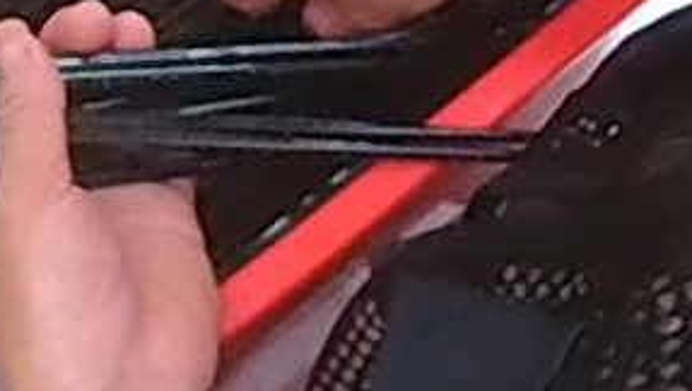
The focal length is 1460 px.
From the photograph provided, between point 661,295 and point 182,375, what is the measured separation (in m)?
0.190

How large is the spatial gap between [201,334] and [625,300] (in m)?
0.189

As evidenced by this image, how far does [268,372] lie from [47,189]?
165mm

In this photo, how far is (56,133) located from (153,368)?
0.239 ft

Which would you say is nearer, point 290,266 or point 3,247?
point 3,247

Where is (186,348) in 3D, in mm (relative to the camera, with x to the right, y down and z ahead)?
(-46, 44, 417)

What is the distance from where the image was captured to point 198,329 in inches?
16.76

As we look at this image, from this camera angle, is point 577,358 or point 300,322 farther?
point 300,322

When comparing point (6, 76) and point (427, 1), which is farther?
point (427, 1)

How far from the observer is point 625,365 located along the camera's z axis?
0.243 m

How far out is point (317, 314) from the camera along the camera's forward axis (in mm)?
559

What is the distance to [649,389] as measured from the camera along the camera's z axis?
0.231 metres

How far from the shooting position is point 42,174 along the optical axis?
40.7 cm

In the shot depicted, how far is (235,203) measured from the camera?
58.6 cm

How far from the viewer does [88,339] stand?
39.3 centimetres

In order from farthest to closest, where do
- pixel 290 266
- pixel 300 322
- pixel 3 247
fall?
pixel 300 322
pixel 290 266
pixel 3 247

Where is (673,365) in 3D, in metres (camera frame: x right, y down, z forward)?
(0.051, 0.026, 0.232)

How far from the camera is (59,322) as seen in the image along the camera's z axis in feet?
1.284

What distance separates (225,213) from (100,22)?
155mm

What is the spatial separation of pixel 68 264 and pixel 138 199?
6.1 centimetres

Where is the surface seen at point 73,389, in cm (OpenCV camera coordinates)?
(-7.3, 5.2, 39.0)

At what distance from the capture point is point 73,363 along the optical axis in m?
0.391

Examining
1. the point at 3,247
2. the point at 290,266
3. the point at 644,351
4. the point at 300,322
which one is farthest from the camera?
the point at 300,322
